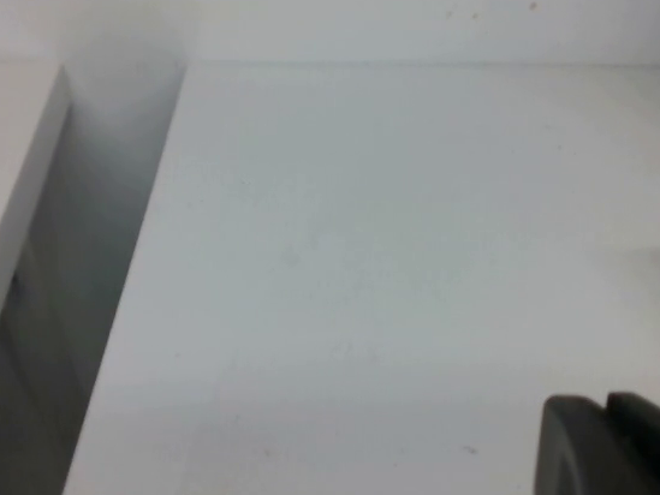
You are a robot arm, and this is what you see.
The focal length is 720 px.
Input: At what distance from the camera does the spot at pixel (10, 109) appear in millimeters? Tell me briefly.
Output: 517 millimeters or so.
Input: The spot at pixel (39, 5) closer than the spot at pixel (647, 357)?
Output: No
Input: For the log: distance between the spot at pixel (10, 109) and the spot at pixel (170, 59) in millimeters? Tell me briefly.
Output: 125 millimeters
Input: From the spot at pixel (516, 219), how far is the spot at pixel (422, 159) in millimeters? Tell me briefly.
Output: It comes to 80 millimeters.
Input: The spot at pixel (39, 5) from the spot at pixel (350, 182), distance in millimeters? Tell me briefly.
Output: Around 280 millimeters, point to point.
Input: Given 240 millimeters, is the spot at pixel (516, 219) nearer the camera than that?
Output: No
